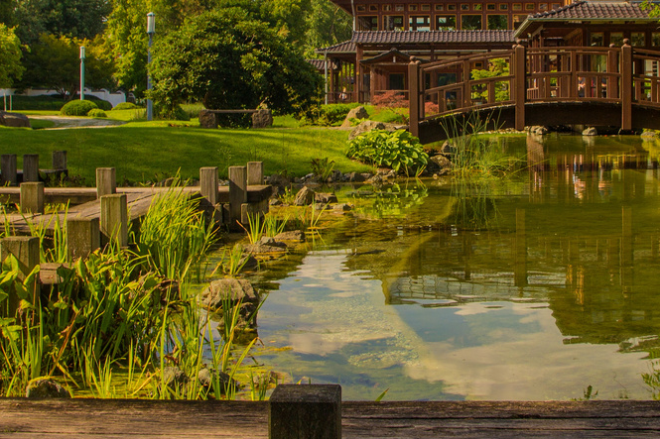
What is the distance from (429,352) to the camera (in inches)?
235

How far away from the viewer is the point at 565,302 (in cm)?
716

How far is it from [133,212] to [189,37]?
521 inches

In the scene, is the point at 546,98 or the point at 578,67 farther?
the point at 578,67

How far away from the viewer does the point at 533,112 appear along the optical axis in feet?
54.7

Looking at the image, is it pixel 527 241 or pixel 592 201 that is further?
pixel 592 201

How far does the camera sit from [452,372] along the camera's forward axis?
5.53 metres

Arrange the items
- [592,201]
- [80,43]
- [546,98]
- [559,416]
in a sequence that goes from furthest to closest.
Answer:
[80,43], [546,98], [592,201], [559,416]

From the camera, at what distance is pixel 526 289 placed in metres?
7.68

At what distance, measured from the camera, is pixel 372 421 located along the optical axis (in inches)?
122

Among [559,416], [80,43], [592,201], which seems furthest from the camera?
[80,43]

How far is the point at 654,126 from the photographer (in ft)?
55.3

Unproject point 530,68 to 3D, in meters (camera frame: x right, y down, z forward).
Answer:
(6.39, -4.79, 27.33)

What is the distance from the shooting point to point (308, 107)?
868 inches

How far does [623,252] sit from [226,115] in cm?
1372

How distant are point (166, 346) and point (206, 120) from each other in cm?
1519

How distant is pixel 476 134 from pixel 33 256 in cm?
1092

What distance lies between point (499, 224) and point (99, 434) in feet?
28.1

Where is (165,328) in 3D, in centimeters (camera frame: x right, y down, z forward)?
(-91, 60, 535)

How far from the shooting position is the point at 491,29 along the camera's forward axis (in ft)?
129

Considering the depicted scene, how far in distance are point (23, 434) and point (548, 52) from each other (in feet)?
48.9

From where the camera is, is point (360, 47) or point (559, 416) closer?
point (559, 416)

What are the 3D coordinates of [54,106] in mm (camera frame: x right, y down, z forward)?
(-14108, -6042, 48024)
